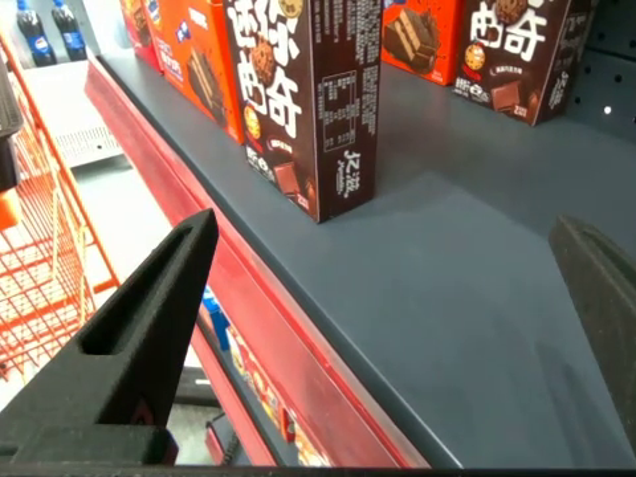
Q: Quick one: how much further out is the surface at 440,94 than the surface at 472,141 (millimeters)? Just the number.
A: 68
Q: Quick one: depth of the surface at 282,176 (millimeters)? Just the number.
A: 292
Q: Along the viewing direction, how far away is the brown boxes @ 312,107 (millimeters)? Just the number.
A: 229
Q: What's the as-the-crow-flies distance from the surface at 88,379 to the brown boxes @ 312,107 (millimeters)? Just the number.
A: 184
